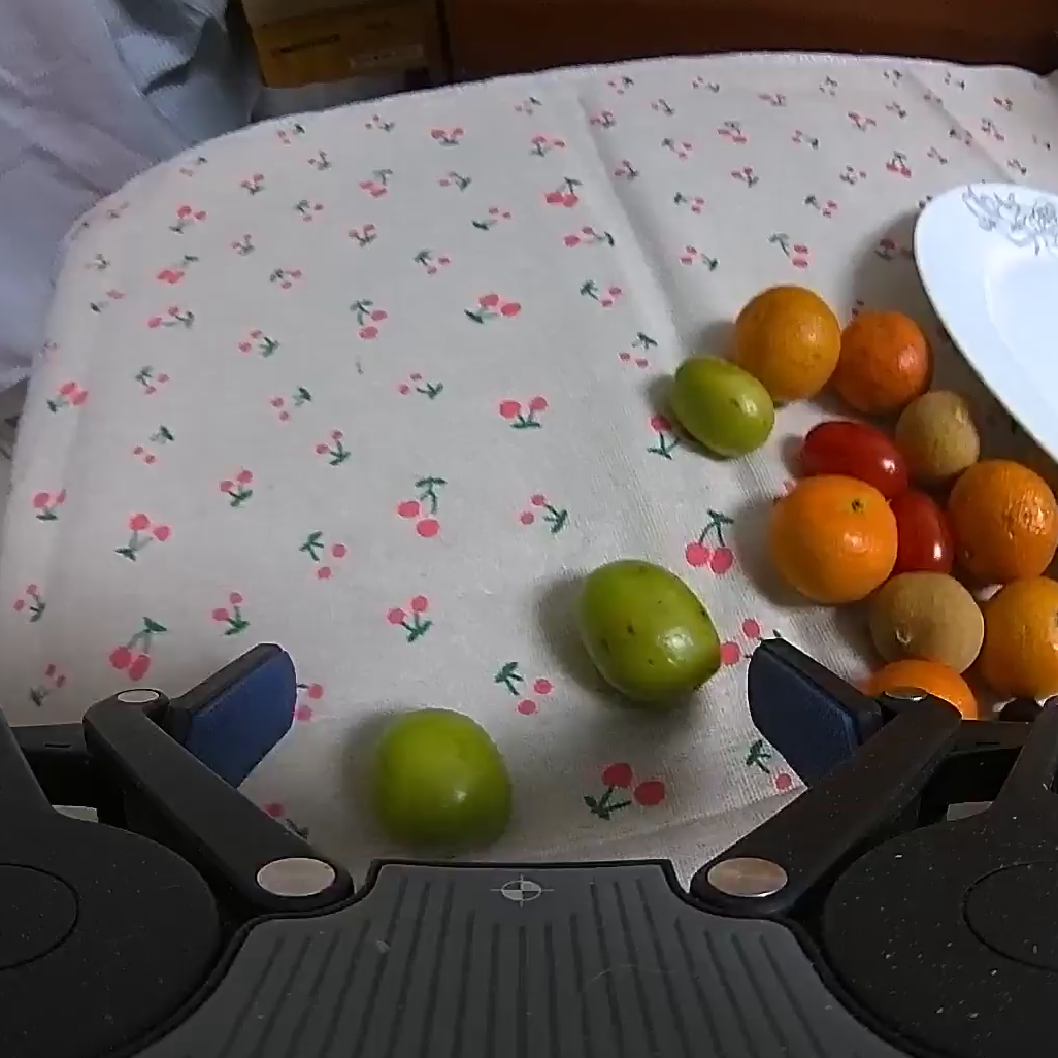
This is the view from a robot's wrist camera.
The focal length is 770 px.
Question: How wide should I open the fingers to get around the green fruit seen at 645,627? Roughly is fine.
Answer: ~3 cm

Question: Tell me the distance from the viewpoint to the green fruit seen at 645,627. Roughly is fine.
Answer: ~16 cm

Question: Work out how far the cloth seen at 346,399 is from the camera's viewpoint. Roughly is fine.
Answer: ~23 cm

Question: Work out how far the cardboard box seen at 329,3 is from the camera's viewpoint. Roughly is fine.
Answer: ~46 cm

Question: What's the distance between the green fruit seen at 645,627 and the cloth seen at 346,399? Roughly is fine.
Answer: ~12 cm

